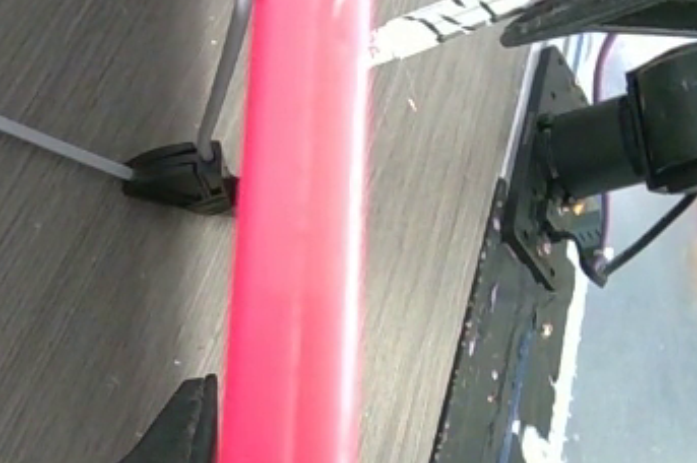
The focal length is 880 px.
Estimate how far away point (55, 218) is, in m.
0.313
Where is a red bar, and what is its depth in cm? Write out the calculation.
Location: (289, 413)
Opposite edges: (232, 287), (359, 298)
Apparent size = sqrt((359 - 232)^2 + (298 - 287)^2) = 127 px
Actual size: about 1.0 cm
Depth = focal length * actual size / apparent size = 880 * 1.0 / 127 = 6.9 cm
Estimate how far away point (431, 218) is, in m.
0.510
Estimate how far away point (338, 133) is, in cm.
7.1
